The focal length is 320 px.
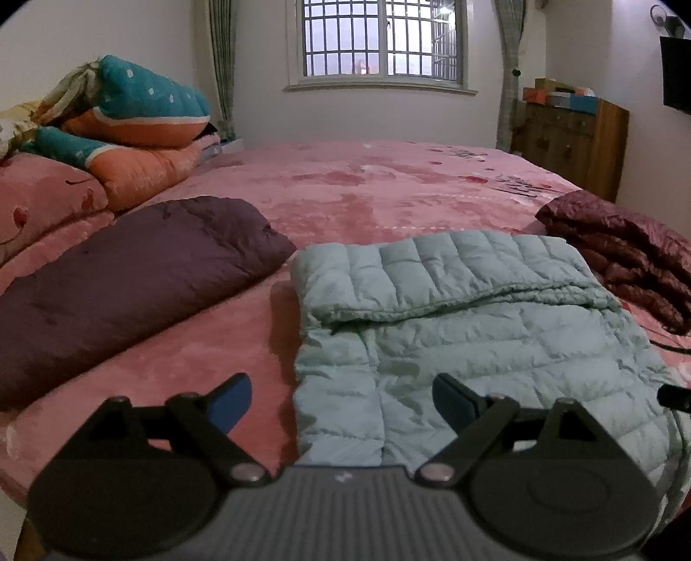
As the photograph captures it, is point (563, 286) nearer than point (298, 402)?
No

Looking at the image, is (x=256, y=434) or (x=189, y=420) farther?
(x=256, y=434)

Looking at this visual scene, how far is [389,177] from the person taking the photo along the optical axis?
2.756ft

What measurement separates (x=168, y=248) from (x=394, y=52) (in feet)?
8.544

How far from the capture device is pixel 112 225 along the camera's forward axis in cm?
46.7

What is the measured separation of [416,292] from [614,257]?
0.409 metres

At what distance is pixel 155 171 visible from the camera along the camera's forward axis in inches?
30.94

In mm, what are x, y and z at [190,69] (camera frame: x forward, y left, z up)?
(1690, 1151, 1736)

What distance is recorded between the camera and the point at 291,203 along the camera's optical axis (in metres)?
0.699

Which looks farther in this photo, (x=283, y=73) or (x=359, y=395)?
(x=283, y=73)

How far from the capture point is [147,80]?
57.1 centimetres

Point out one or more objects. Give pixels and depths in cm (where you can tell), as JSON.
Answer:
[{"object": "wooden cabinet", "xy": [574, 143], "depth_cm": 152.1}, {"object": "dark purple folded garment", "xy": [121, 284], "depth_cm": 33.4}, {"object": "window", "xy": [380, 39]}]

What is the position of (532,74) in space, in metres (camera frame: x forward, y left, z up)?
(1.853, -1.546, 1.944)

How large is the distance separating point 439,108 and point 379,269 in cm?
246.6

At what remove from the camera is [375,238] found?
0.542 metres

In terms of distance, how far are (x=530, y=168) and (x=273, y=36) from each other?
2112mm

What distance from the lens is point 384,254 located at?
412mm

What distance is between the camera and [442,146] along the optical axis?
4.572ft
